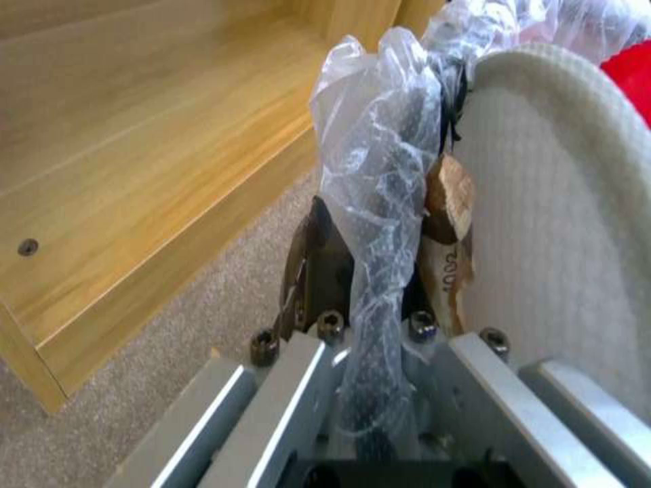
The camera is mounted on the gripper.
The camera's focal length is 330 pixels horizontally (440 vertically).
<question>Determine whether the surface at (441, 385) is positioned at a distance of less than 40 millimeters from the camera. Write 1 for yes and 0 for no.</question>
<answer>0</answer>
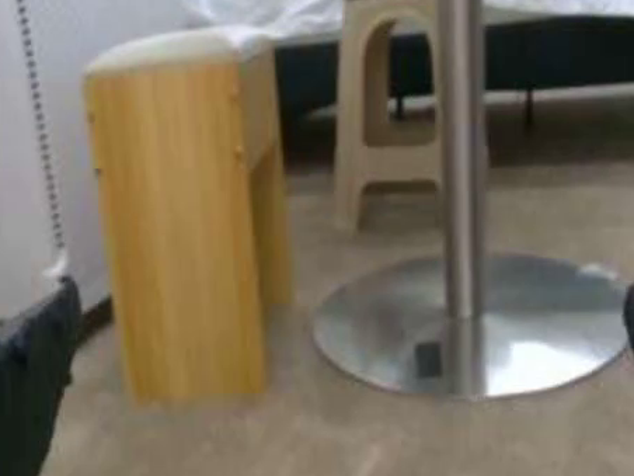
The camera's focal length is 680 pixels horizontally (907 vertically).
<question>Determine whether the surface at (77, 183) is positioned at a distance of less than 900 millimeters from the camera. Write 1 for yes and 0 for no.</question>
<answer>0</answer>
